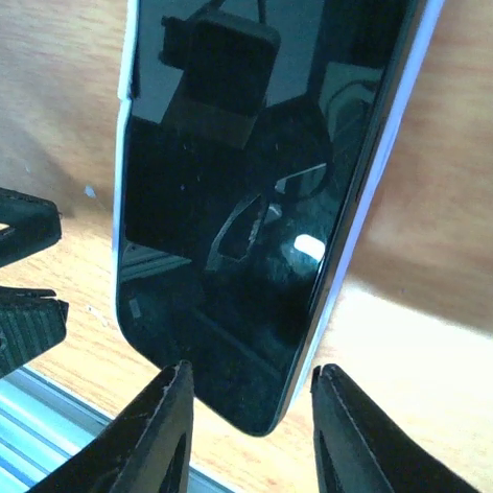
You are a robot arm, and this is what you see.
### How far am I from the phone near <263, 103>, measured at the fingertips? Tell me briefly.
The distance from the fingertips to the phone near <263, 103> is 6.7 centimeters.

